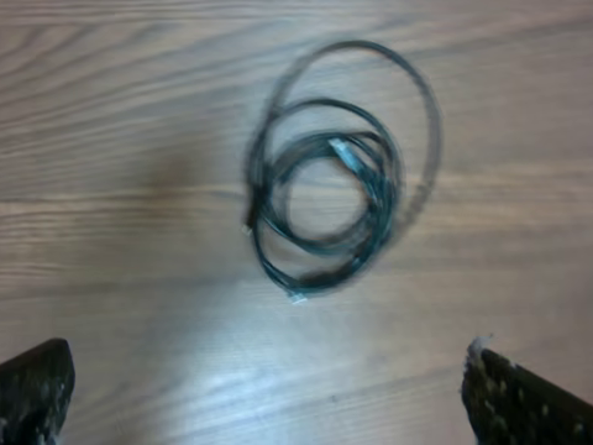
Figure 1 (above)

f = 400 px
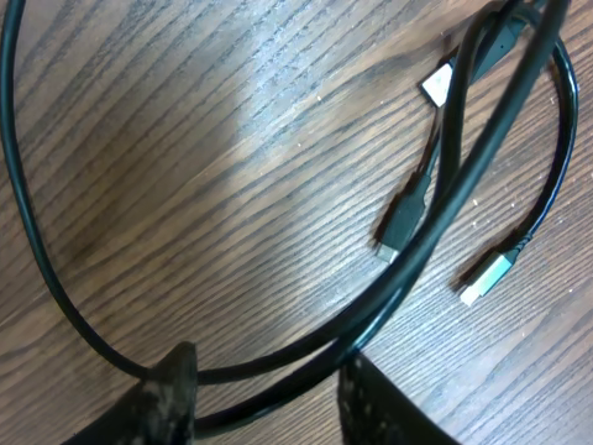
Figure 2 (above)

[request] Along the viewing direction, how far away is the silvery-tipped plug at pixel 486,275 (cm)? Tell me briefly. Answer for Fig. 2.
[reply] Approximately 19.1 cm.
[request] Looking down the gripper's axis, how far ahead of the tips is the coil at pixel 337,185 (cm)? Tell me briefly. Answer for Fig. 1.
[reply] Roughly 23.6 cm ahead of the tips.
